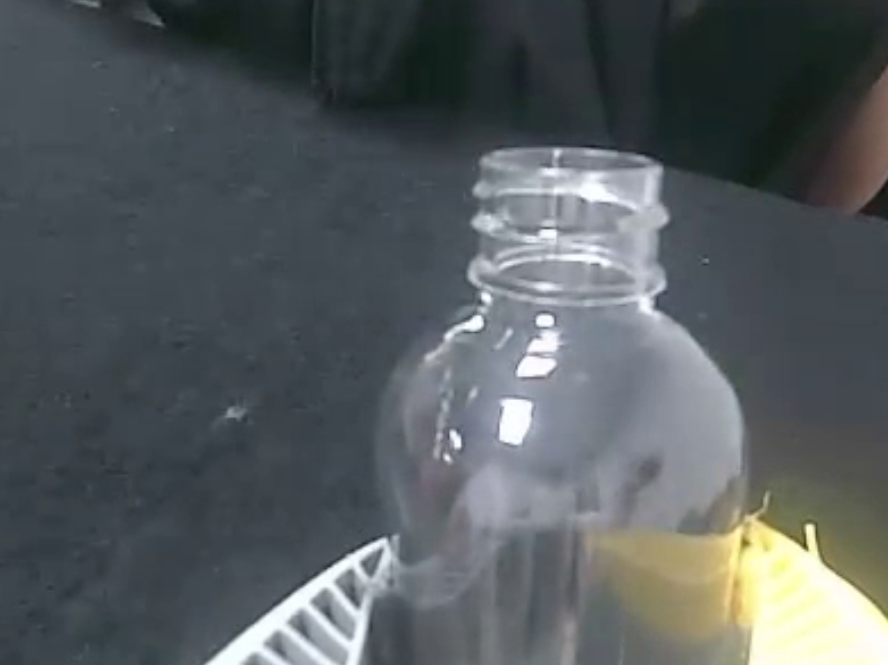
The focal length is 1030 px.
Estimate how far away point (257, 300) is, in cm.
32.9
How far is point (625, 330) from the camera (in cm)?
10.2
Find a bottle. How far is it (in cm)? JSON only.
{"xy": [564, 484], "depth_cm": 9.8}
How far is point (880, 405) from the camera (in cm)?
33.0
